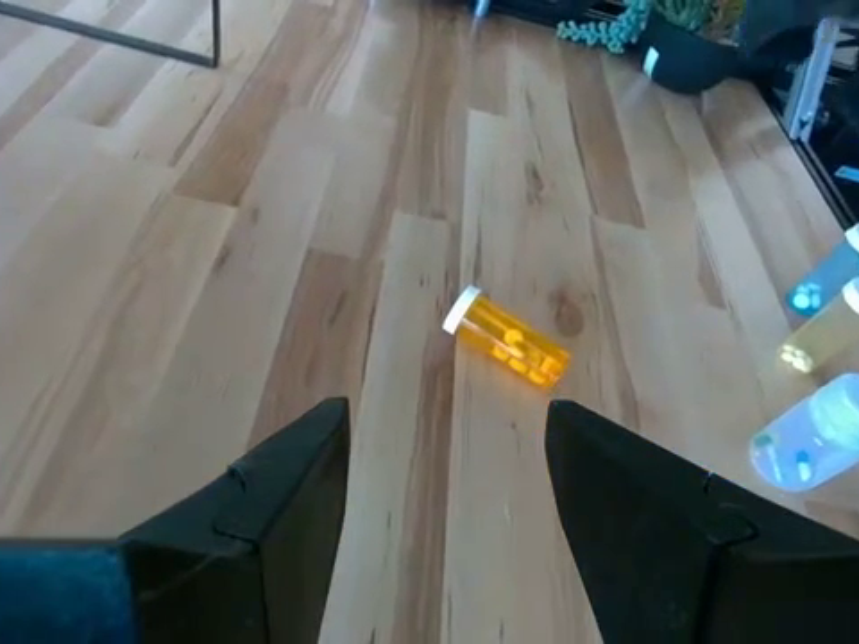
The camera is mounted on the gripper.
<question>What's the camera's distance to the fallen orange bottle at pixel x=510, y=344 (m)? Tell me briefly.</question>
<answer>The z-distance from the camera to the fallen orange bottle at pixel x=510, y=344 is 0.298 m.</answer>
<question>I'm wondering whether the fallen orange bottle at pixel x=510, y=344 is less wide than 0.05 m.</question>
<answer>yes</answer>
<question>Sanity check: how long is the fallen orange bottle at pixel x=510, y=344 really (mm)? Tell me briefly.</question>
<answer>The maximum extent of the fallen orange bottle at pixel x=510, y=344 is roughly 66 mm.</answer>
